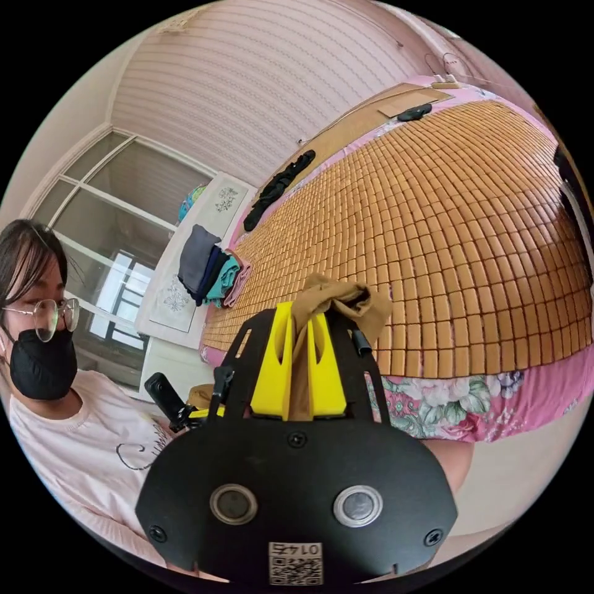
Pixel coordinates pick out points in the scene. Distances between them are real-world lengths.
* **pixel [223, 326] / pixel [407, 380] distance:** 91.7 cm
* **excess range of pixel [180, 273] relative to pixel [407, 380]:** 63.7 cm
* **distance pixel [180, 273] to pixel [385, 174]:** 106.1 cm
